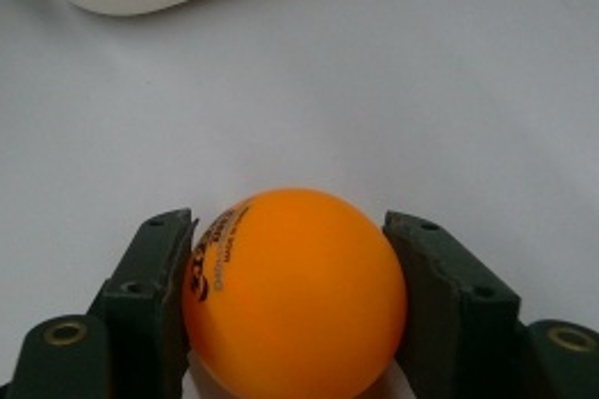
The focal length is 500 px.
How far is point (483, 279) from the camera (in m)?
0.067
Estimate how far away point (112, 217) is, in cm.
12.8
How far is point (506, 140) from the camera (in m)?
0.130
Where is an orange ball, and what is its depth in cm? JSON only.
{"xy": [294, 292], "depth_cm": 6.4}
